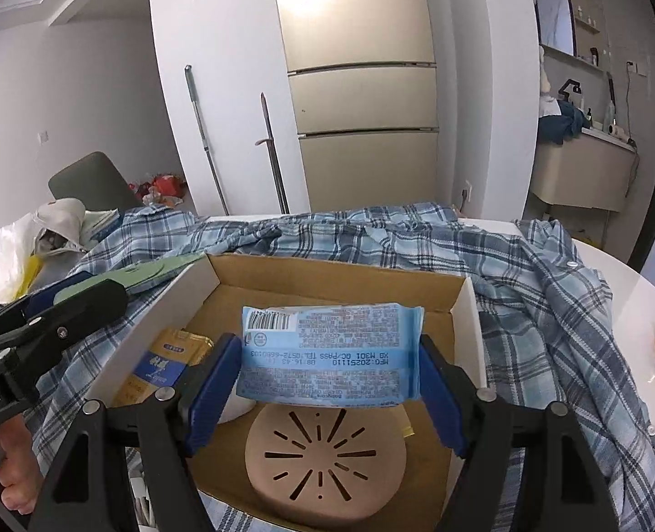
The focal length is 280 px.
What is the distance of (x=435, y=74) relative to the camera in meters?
0.747

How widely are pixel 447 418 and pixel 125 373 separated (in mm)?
214

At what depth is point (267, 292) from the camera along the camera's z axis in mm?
260

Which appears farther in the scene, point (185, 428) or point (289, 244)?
point (289, 244)

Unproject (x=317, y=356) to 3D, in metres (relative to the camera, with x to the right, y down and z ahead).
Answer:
(-0.004, 0.035, 0.105)

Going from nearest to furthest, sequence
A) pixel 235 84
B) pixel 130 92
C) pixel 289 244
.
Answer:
pixel 289 244
pixel 235 84
pixel 130 92

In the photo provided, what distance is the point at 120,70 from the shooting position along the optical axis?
5.790 ft

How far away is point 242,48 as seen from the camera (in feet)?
3.649

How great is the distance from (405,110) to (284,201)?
2.398 ft

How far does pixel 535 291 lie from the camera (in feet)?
0.618

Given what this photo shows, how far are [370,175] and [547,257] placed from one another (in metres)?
0.883

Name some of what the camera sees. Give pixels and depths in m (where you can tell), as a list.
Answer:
- box [337,279]: 0.230 m
- white table [651,297]
- blue wipes pack [330,356]: 0.105 m
- round tan slotted disc [324,461]: 0.112 m
- blue plaid shirt [528,288]: 0.194 m

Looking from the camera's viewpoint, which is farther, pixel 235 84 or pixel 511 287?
pixel 235 84

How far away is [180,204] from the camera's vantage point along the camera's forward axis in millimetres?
2453

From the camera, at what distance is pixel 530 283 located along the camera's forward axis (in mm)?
195

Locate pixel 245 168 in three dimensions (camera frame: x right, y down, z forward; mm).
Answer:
(-493, -594, 1573)

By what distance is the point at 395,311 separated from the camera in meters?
0.109

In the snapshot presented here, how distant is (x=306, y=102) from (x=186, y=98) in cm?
97.2
